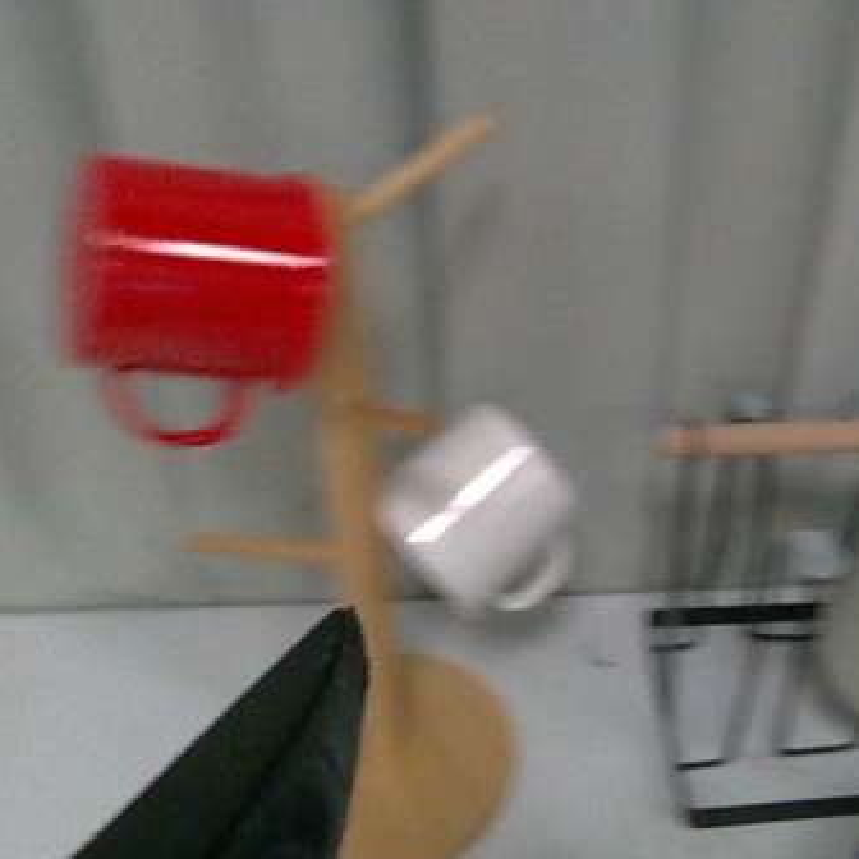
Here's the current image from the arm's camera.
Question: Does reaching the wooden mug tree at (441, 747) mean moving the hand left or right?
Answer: Left

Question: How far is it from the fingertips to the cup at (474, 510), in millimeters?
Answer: 314 millimeters

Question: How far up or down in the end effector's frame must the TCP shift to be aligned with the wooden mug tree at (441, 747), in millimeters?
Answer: Down by 316 millimeters

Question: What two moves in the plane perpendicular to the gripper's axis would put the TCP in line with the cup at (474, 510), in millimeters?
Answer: Left by 46 millimeters; down by 173 millimeters

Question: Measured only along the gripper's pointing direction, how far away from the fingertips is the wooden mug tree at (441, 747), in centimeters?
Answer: 26 centimeters

